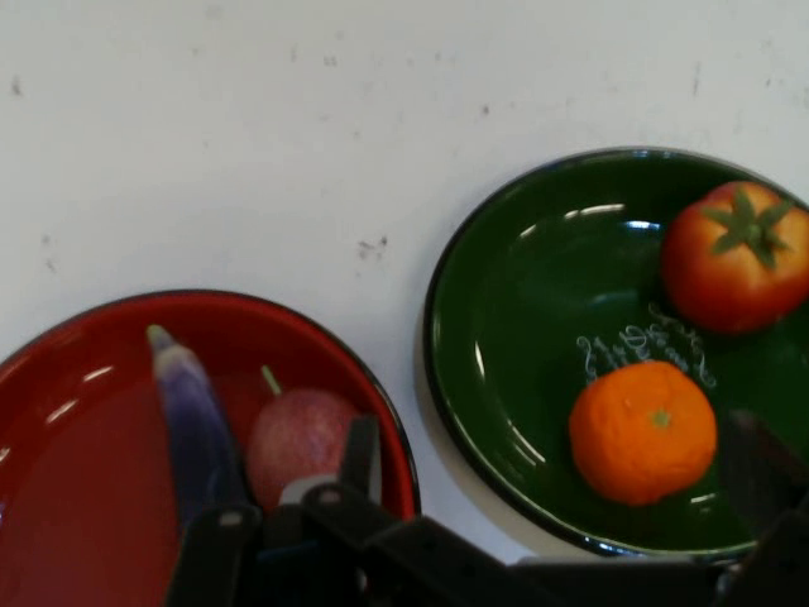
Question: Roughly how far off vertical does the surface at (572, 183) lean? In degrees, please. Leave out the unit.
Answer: 30

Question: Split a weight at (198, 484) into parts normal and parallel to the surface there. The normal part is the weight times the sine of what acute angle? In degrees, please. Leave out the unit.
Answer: 84

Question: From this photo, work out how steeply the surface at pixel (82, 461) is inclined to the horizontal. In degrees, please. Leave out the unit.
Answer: 4

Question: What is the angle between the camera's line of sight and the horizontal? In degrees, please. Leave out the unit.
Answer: 62

